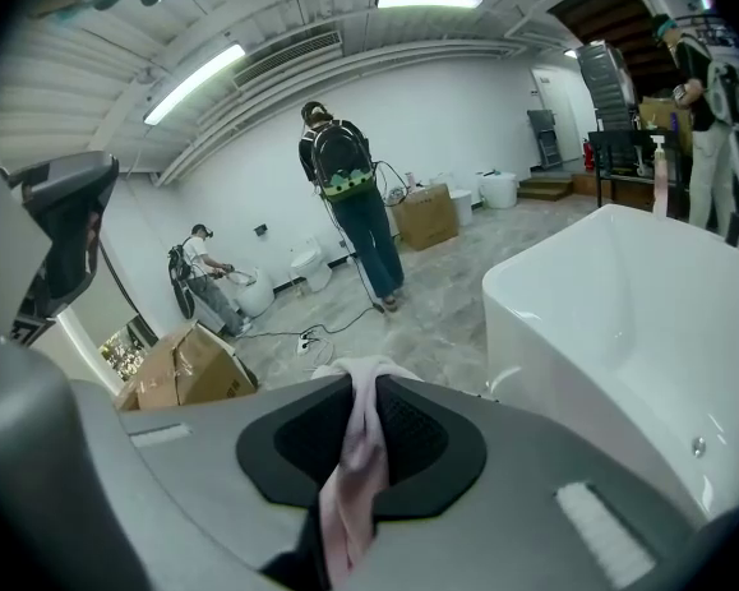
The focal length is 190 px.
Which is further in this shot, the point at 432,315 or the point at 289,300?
the point at 289,300

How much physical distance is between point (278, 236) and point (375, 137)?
2.015m

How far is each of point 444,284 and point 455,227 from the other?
102.2 centimetres

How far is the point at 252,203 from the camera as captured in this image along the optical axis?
2404 millimetres

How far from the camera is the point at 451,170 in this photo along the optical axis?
2.414m

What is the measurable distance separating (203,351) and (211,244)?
2656mm

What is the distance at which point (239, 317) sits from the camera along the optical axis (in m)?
2.253

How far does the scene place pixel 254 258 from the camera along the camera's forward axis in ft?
9.114

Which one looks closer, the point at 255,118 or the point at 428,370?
the point at 428,370

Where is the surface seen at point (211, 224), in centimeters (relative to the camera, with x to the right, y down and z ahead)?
(-254.2, -110.3, 244.8)

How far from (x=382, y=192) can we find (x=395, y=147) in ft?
2.189

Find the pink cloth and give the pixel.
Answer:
[350,485]

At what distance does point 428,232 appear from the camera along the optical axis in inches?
81.34

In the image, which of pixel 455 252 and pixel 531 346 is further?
pixel 455 252

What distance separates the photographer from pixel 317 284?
7.832 ft

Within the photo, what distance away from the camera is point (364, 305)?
1662mm

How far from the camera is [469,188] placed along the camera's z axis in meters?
2.548

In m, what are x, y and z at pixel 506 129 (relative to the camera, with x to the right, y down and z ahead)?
(2.247, -2.662, 2.086)
